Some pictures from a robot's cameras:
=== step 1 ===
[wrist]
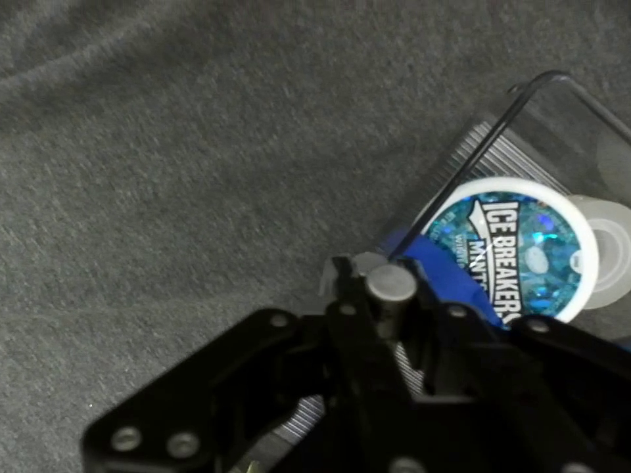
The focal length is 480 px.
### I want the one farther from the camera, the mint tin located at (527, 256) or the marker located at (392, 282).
The mint tin

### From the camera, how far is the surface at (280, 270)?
Around 10.1 inches

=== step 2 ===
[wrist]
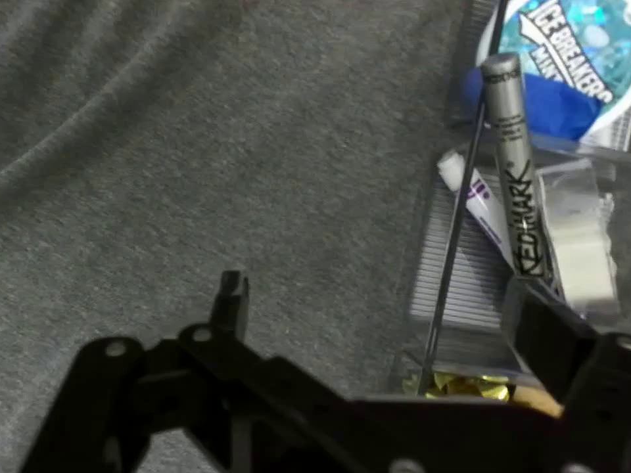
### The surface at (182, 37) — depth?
Around 9.6 inches

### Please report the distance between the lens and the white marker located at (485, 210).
Around 10.5 inches

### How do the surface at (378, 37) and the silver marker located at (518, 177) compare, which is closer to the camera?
The silver marker located at (518, 177)

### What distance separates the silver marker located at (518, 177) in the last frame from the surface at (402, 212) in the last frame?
Around 2.7 inches

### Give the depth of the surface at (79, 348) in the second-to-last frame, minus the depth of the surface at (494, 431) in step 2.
6.5 inches

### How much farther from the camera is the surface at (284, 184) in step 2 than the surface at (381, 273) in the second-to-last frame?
4.4 inches

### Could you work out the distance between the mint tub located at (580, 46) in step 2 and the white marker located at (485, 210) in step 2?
Around 3.6 inches

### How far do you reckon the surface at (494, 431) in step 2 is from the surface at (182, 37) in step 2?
Around 9.0 inches

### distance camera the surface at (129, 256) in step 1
Around 9.7 inches

